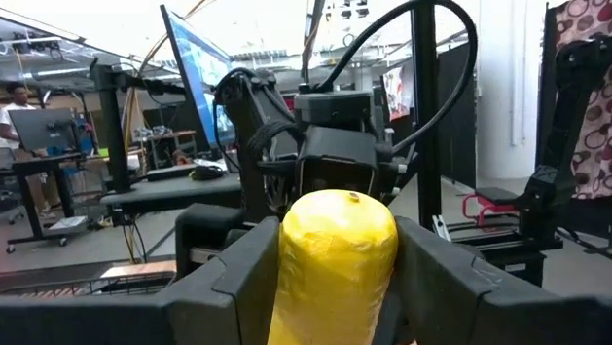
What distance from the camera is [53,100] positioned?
441.9cm

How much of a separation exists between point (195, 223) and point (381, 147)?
12.5 centimetres

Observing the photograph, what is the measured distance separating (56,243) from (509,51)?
5.736 m

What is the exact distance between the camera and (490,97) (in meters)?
3.839

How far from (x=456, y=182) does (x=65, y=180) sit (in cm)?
501.2

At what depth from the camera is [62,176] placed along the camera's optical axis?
387.0 centimetres

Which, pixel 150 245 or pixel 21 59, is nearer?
pixel 150 245

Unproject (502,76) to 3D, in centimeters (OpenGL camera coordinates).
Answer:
(231.9, 113.0, -368.8)

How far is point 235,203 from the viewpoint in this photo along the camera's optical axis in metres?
0.971

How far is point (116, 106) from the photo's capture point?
0.982 metres

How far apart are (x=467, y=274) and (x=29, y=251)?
4723 mm

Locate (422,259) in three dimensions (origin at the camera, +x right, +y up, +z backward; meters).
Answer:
(0.029, -0.022, -0.079)

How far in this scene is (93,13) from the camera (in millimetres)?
3802

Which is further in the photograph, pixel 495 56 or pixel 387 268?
pixel 495 56

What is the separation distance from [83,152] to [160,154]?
4.696ft

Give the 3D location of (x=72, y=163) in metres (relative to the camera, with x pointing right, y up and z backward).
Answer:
(-2.949, 0.116, -3.954)

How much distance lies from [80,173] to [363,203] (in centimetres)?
530.2

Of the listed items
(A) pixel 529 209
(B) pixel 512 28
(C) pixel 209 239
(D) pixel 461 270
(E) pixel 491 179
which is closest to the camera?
(D) pixel 461 270

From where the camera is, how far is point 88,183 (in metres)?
4.457

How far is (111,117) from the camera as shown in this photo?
97.7cm

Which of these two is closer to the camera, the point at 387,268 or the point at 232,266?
the point at 232,266

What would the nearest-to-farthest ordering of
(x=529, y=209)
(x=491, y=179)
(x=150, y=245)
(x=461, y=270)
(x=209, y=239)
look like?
(x=461, y=270), (x=209, y=239), (x=529, y=209), (x=150, y=245), (x=491, y=179)

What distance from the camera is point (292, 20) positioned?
171.08 inches
